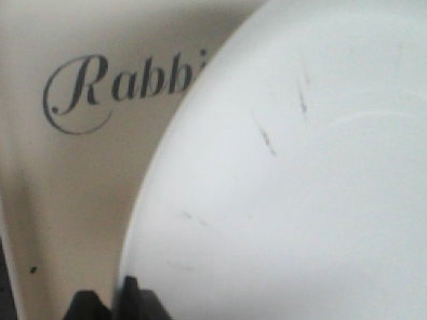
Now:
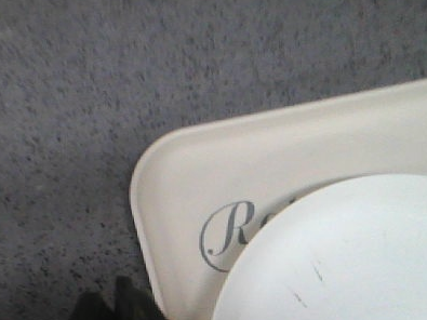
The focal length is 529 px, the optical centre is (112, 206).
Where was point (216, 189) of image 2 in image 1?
[65, 38]
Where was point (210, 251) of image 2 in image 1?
[54, 110]
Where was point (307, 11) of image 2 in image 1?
out of view
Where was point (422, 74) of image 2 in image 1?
out of view
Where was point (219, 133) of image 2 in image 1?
out of view
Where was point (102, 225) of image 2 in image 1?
out of view
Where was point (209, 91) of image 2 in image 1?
out of view
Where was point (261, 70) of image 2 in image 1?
out of view
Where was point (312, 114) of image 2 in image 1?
out of view
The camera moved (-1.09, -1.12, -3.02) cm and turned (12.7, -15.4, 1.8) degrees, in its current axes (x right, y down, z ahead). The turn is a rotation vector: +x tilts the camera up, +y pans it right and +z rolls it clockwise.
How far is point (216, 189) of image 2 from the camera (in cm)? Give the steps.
Same point in image 1: (65, 38)
Lens distortion: small
Corrected for the turn = (65, 38) rotated by (-12.7, 15.4, -1.8) degrees = (205, 159)
Parallax in y = 159 - 189 = -30 px
Pixels from centre = 159 - 206 = -47 px
Depth = (focal length × move down - pixels from centre × move ahead) / parallax = (529 × (-1.12) - (-47) × (-3.02)) / (-30) = (-592.48 - 141.94) / (-30) = -734.42 / (-30) = 24.5 cm
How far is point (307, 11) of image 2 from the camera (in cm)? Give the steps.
Same point in image 1: out of view, so can't triangulate
Depth by eye ≈ 28.3 cm
